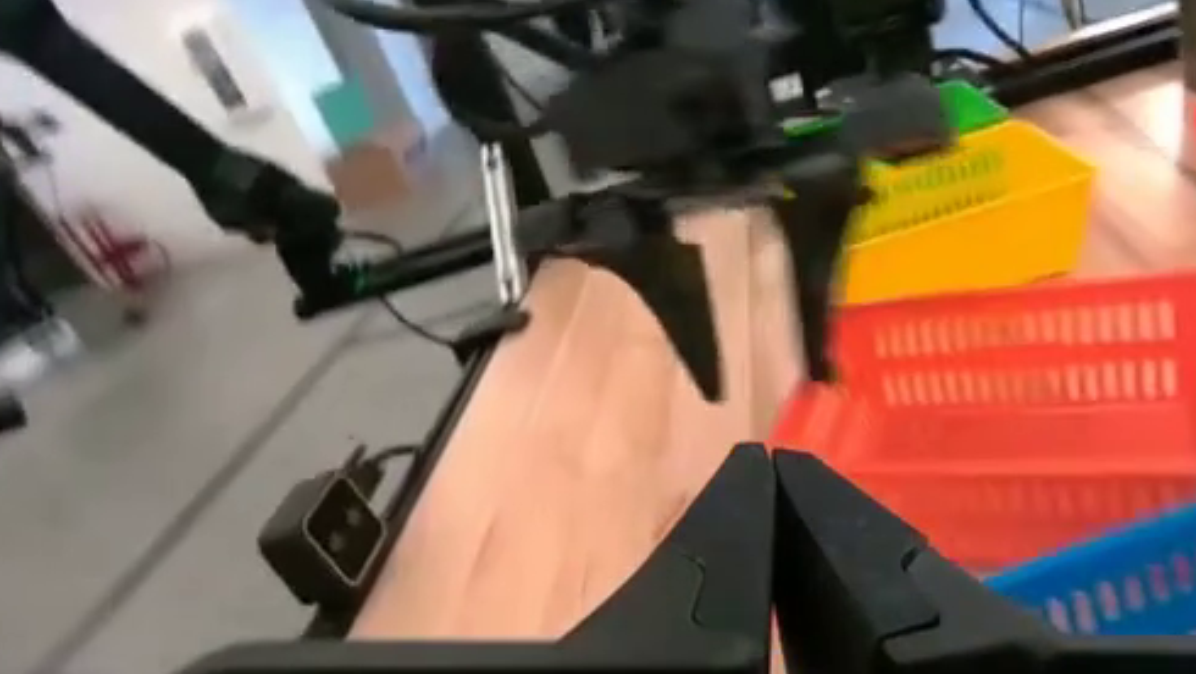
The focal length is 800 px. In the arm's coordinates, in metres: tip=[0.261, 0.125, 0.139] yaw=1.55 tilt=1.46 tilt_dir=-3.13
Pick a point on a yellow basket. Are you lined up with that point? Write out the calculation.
Yellow basket: pixel (967, 223)
Going straight down, the gripper lands: below the image
Error right in the image ≈ 0.093 m
Error up in the image ≈ 0.285 m
Image right, in the arm's axes = (cos(yaw), sin(yaw)) = (cos(1.55), sin(1.55)) = (0.021, 1.000)
Image up, in the arm's axes = (-sin(yaw), cos(yaw)) = (-1.000, 0.021)
Move = error right · image right + error up · image up = 0.093 · (0.021, 1.000) + 0.285 · (-1.000, 0.021) = (-0.283, 0.099) m
Target = tip + move = (0.261, 0.125) + (-0.283, 0.099) = (-0.022, 0.224) m
Distance to move = √((-0.283)² + 0.099²) = 0.300 m
Lined up (within 0.02 m)? 0.300 ≥ 0.02, so no
